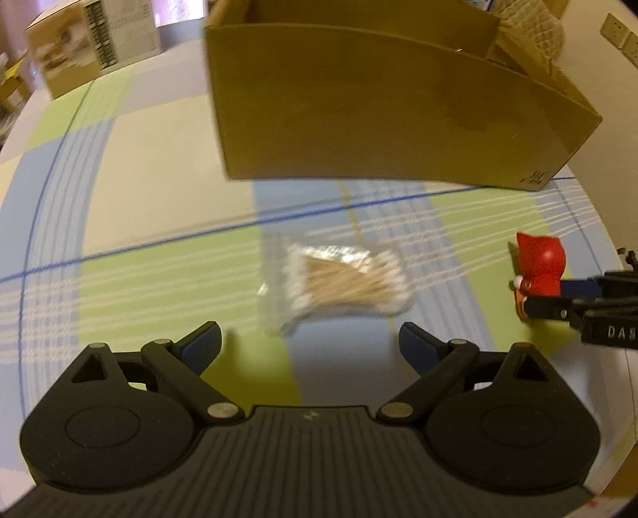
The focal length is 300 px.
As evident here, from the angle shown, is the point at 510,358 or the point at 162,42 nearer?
the point at 510,358

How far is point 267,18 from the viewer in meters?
0.255

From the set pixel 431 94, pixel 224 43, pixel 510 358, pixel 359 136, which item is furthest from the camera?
pixel 359 136

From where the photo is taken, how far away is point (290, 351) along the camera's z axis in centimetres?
17.1

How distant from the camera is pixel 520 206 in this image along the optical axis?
0.814 ft

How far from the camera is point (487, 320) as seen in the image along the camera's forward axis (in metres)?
0.191

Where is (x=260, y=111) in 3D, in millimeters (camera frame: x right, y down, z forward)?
(-31, -85, 162)

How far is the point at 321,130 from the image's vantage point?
0.596 feet

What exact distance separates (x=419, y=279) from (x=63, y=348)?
0.857ft

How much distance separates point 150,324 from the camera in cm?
16.7

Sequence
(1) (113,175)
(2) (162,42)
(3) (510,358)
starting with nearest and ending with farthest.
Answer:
(3) (510,358) < (1) (113,175) < (2) (162,42)

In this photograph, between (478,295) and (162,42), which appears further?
(162,42)

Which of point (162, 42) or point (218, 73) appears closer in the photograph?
point (218, 73)

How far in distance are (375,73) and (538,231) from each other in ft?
0.760

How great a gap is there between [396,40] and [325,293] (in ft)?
0.479

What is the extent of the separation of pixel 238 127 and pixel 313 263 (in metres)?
0.097

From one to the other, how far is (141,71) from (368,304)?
38.6 centimetres

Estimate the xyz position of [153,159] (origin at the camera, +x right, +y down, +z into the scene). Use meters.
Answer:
(-0.137, -0.081, 0.224)

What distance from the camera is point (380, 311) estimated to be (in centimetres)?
17.1

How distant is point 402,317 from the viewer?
187mm

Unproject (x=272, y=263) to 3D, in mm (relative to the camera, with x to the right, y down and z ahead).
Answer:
(-26, 7, 195)

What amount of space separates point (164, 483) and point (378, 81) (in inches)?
7.38

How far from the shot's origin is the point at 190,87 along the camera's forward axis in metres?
0.272
